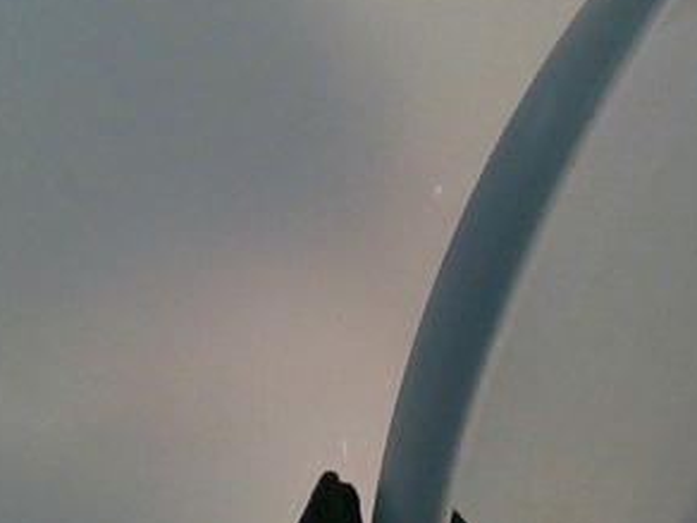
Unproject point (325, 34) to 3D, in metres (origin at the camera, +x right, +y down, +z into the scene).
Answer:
(-0.010, -0.093, 0.396)

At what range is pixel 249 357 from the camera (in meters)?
0.376

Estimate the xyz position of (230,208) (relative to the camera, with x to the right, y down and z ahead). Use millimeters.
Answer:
(-46, -20, 371)

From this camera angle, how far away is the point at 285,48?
0.386 meters

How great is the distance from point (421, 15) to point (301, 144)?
8.6cm

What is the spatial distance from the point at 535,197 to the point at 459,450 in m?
0.023

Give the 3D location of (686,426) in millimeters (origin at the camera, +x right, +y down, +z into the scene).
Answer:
(48, 24, 138)

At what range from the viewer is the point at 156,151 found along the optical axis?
13.90 inches

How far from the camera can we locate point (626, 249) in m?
0.125

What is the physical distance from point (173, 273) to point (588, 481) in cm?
25.1

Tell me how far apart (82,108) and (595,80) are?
281 millimetres

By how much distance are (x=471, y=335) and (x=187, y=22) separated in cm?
30.2

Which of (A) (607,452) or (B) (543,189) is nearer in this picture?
(B) (543,189)

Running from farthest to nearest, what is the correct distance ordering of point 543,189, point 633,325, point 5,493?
point 5,493 > point 633,325 > point 543,189

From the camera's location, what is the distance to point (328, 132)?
1.303 feet

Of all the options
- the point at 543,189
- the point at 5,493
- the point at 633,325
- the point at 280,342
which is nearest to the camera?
the point at 543,189

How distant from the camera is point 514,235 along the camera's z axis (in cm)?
8.3

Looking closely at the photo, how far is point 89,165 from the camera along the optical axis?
1.109 feet

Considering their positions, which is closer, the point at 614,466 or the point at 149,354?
the point at 614,466

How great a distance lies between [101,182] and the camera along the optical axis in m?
0.340

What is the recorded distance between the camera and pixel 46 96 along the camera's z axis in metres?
0.329
